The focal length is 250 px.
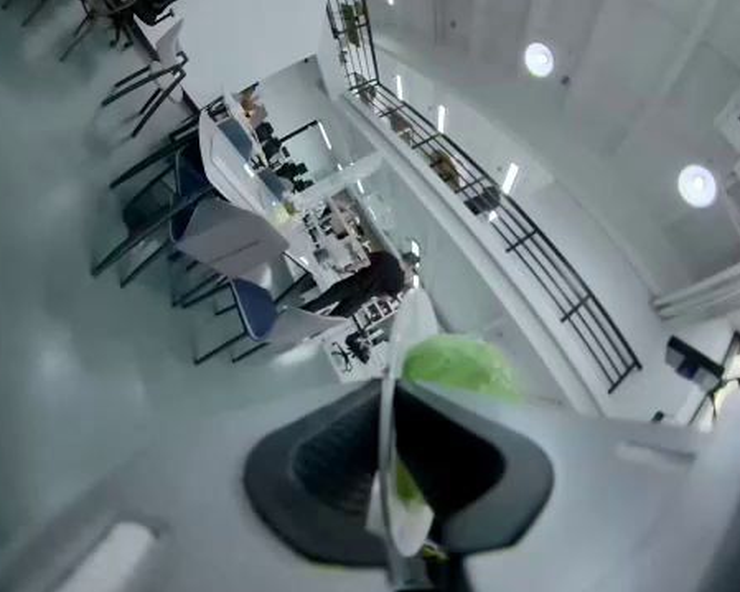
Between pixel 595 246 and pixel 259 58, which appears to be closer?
pixel 259 58

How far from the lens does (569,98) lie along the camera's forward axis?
2915 mm

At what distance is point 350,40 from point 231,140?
17.442 feet

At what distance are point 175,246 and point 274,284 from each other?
96.54 inches

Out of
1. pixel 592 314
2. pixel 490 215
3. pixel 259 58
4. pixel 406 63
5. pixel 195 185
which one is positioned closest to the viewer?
pixel 195 185

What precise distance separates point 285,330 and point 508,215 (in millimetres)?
3809

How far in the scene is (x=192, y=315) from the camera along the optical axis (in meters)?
1.379

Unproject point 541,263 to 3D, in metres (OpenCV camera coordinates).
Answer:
(2.577, -0.436, 3.265)

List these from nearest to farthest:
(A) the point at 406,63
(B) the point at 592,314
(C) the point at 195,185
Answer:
(C) the point at 195,185 → (B) the point at 592,314 → (A) the point at 406,63

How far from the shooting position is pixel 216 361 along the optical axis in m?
1.411

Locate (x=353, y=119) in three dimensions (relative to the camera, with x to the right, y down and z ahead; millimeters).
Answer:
(-376, -3656, 4401)

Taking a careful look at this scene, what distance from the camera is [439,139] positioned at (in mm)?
4414

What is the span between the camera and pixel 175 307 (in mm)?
1270

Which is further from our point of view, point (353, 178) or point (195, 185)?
point (353, 178)

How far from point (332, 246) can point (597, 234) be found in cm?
448.5

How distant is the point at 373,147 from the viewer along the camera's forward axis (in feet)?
13.821

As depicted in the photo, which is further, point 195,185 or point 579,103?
point 579,103

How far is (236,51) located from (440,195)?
361.9 centimetres

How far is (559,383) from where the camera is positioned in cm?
280.5

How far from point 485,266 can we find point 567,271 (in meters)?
1.452

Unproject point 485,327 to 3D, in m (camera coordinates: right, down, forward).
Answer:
(2.299, 0.670, 4.741)

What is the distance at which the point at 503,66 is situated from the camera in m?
3.638

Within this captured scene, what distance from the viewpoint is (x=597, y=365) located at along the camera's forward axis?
284.5 centimetres
